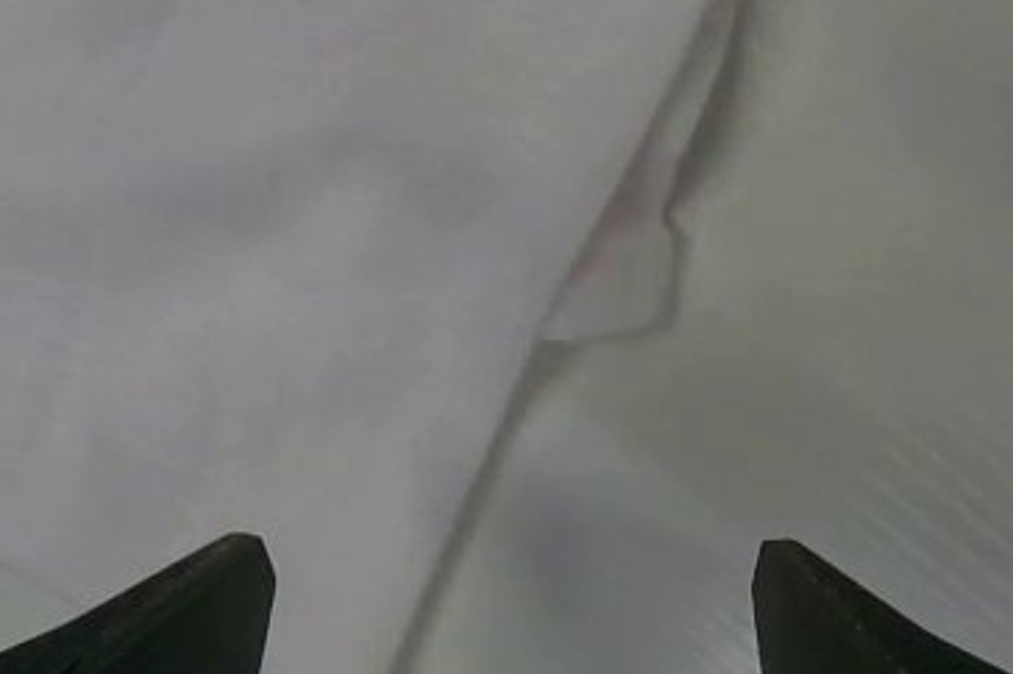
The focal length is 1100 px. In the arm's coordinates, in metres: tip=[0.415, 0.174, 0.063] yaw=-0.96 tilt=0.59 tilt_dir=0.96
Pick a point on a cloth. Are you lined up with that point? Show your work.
Cloth: pixel (140, 137)
Spot straight below the gripper: (576, 452)
Gap right in the picture ≈ -0.077 m
Gap up in the picture ≈ 0.053 m
Picture right, in the arm's axes = (cos(yaw), sin(yaw)) = (cos(-0.96), sin(-0.96)) = (0.574, -0.819)
Picture up, in the arm's axes = (-sin(yaw), cos(yaw)) = (0.819, 0.574)
Move = gap right × picture right + gap up × picture up = -0.077 × (0.574, -0.819) + 0.053 × (0.819, 0.574) = (-0.001, 0.093) m
Goal = tip + move = (0.415, 0.174) + (-0.001, 0.093) = (0.414, 0.267) m
Distance to move = √((-0.001)² + 0.093²) = 0.093 m
Lined up (within 0.02 m)? 0.093 ≥ 0.02, so no
